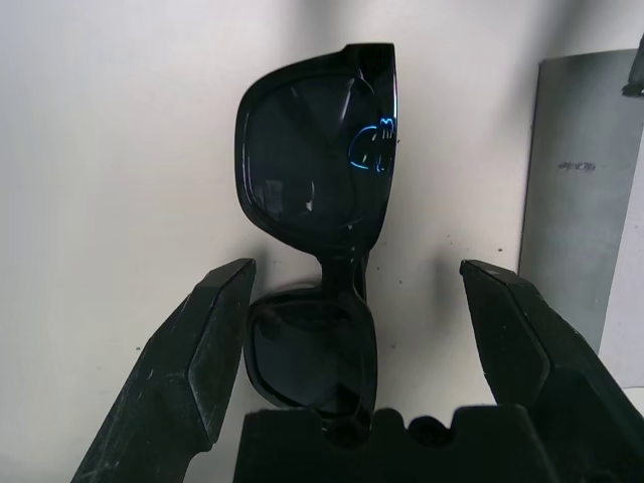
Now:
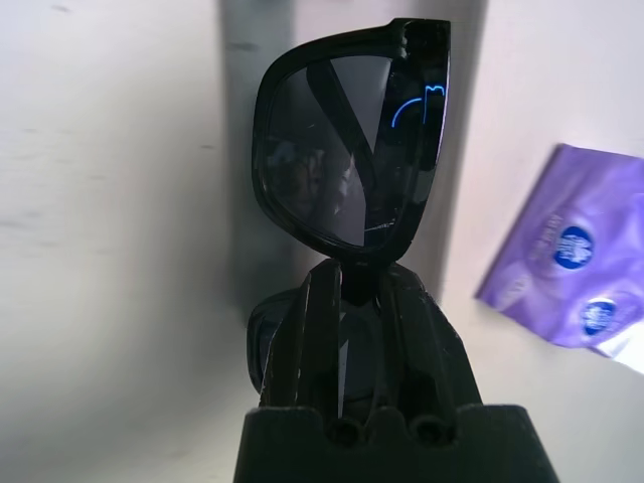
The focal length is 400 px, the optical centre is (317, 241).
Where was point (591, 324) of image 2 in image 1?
out of view
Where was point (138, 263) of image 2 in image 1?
[424, 358]
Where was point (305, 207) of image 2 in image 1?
moved
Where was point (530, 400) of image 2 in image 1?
out of view
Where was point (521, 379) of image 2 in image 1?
out of view
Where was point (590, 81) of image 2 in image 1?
out of view
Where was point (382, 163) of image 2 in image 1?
moved
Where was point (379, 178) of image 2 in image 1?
moved
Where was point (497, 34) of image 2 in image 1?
out of view
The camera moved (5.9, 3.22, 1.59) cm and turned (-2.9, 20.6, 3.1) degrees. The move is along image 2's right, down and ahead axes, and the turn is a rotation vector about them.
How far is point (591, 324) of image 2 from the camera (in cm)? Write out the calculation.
Match in image 1: out of view, so can't triangulate
Estimated depth ≈ 23.0 cm
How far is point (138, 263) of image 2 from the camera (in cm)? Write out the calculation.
Match in image 1: (424, 358)
Lens distortion: small
Corrected for the turn = (424, 358) rotated by (2.9, -20.6, -3.1) degrees = (283, 331)
Shift in x = 283 − 138 = 145 px
Pixels from centre = 283 − 317 = -34 px
Depth = (focal length × move right − pixels from centre × move ahead) / shift = (400 × 5.9 − (-34) × 1.59) / 145 = (2360 − (-54.06)) / 145 = 2414.06 / 145 = 16.6 cm
